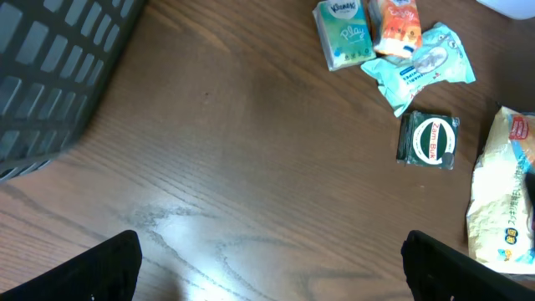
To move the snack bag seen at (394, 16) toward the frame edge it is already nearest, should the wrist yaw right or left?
left
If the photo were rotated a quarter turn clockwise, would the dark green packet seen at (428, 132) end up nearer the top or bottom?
bottom
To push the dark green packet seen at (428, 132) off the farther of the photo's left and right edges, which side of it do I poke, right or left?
right
